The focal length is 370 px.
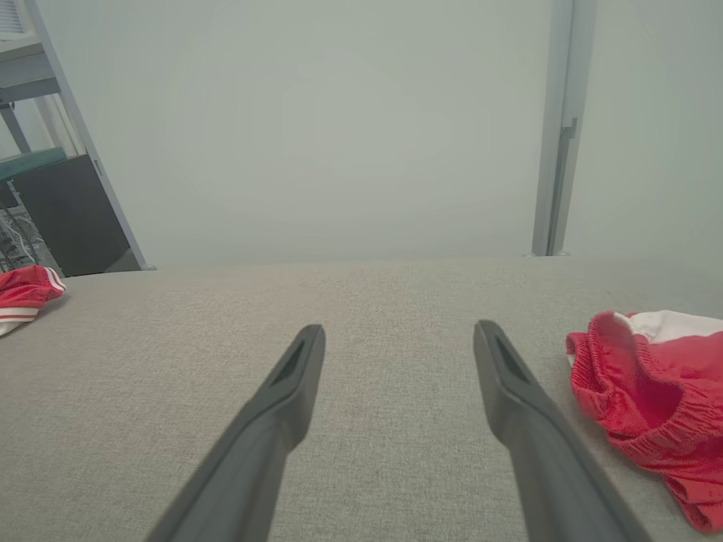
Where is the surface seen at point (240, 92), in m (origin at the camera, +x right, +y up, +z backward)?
(-0.236, 0.348, -0.776)

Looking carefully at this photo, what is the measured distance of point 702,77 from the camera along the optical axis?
59.2cm

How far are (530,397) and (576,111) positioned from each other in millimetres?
753

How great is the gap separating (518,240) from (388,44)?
0.45 meters

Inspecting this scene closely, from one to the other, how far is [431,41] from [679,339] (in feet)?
2.04

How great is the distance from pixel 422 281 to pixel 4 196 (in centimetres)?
165.5

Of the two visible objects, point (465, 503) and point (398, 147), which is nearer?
point (465, 503)

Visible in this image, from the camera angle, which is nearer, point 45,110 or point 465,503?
point 465,503

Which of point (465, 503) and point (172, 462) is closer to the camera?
point (465, 503)

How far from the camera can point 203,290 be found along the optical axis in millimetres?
499

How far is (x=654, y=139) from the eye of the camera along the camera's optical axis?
64.8 centimetres

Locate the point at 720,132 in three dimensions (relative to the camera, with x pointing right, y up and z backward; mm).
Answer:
(644, 254, -616)

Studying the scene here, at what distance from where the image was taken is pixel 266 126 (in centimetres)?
79.4

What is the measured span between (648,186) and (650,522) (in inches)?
28.10

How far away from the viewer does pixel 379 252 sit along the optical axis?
86.6cm

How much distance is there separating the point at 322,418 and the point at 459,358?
12.3 centimetres

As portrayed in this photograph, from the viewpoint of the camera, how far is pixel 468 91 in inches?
26.98

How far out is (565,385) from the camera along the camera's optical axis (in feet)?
0.87

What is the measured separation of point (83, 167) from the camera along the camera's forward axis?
1.74 meters

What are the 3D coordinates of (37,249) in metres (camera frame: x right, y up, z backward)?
(-1.227, 0.079, -1.486)

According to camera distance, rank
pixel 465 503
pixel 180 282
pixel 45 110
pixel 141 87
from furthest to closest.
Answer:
pixel 45 110, pixel 141 87, pixel 180 282, pixel 465 503

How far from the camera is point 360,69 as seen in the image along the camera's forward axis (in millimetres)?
710

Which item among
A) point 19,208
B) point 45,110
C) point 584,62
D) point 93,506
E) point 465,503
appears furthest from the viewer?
point 45,110
